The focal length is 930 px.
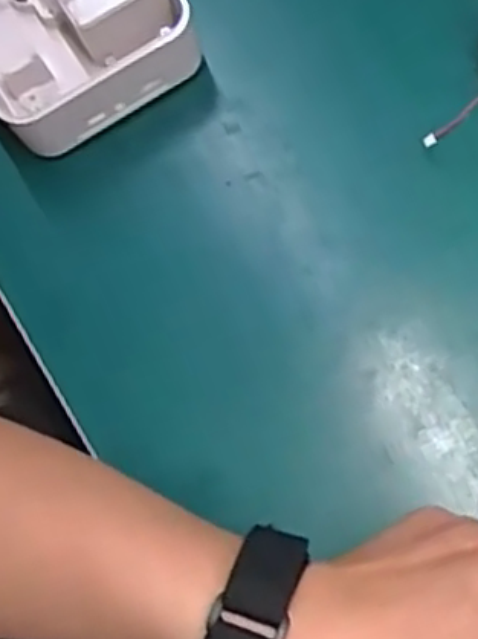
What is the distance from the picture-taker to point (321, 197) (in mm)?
438

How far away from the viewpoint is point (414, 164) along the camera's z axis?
0.42 meters

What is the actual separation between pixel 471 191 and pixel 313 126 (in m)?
0.08

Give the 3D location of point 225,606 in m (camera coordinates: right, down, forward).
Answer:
(-0.004, 0.096, 0.314)

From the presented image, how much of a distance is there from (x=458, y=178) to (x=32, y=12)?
0.23m

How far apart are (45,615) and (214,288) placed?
0.17 meters

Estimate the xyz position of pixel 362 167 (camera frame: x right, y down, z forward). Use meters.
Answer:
(0.059, -0.071, 0.432)

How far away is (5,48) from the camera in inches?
19.13

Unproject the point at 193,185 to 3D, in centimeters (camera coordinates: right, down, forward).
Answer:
(-2.1, -6.4, 45.1)

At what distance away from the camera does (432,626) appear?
1.012 ft

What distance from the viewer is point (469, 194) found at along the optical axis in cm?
42.1

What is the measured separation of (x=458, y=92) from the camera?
1.394 feet

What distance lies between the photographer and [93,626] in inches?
13.32

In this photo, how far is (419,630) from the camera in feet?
1.01

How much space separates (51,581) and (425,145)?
245 mm

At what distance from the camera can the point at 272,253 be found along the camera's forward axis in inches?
17.27

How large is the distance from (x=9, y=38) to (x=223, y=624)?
0.32 m
